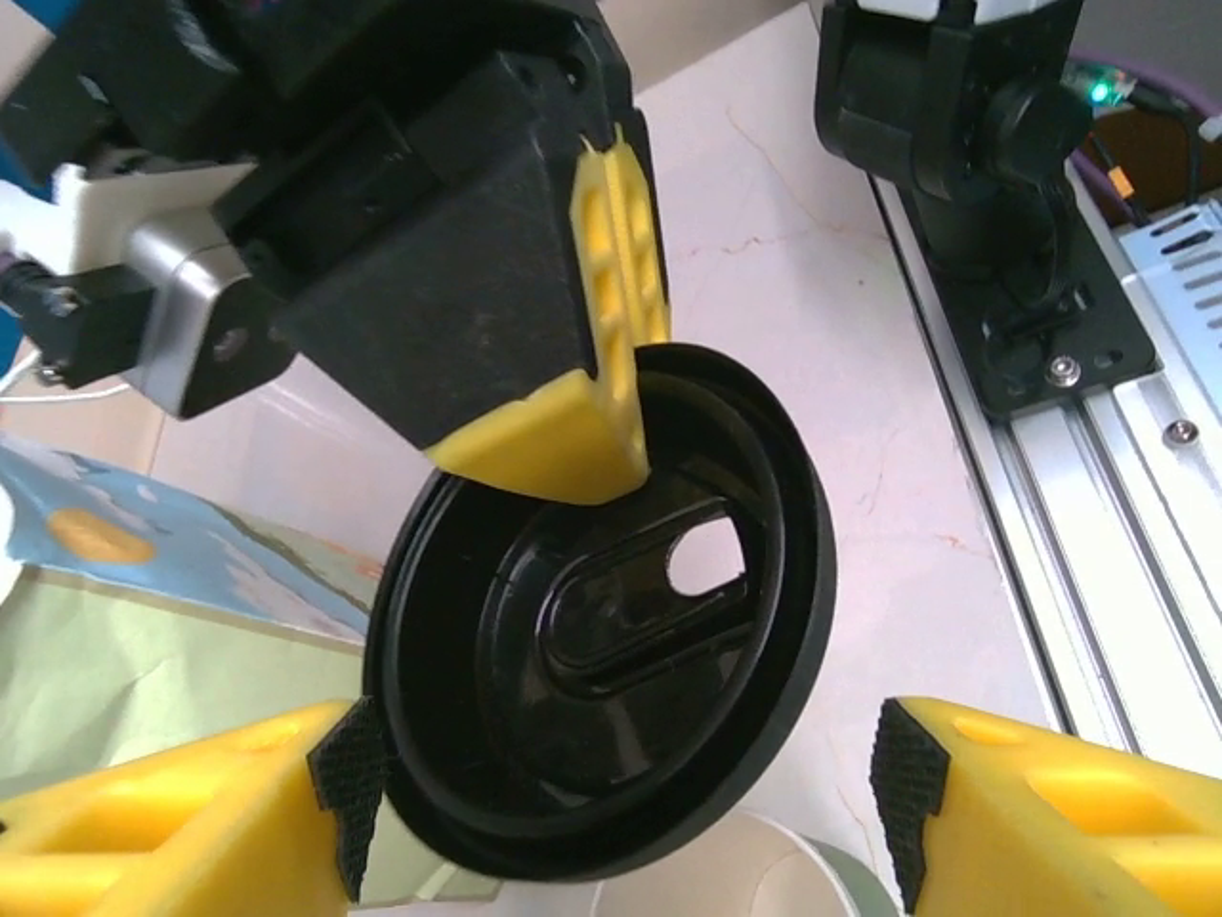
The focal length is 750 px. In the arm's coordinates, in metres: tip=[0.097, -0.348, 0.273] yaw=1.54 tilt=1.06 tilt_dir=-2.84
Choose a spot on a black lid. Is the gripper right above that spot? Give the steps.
Black lid: at (579, 711)
Spot straight below the gripper: (669, 749)
Offset right in the image ~ -0.028 m
Offset up in the image ~ 0.011 m
Image right, in the arm's axes = (cos(yaw), sin(yaw)) = (cos(1.54), sin(1.54)) = (0.031, 1.000)
Image up, in the arm's axes = (-sin(yaw), cos(yaw)) = (-1.000, 0.031)
Move = offset right * image right + offset up * image up = -0.028 * (0.031, 1.000) + 0.011 * (-1.000, 0.031) = (-0.012, -0.028) m
Target = tip + move = (0.097, -0.348) + (-0.012, -0.028) = (0.085, -0.376) m
Distance to move = sqrt((-0.012)**2 + (-0.028)**2) = 0.030 m
Lined up (within 0.02 m)? 0.030 >= 0.02, so no
